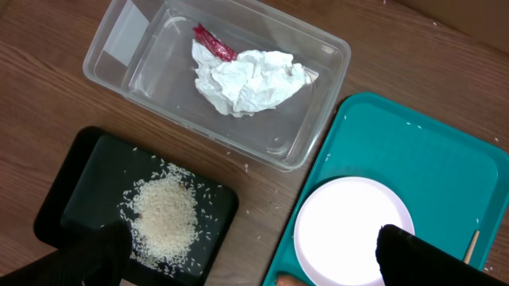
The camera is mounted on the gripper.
Please estimate the fingertips' distance from the white plate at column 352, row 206. Round it. Use a full sentence.

The separation between the fingertips and the white plate measures 36 cm.

Could you work out how far sideways the hand must move to line up with the black tray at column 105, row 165? Round it. Use a full sentence.

The off-center distance of the black tray from the gripper centerline is 25 cm to the left.

Moving forward 20 cm along where it's aimed, does the hand stay short of the black tray?

yes

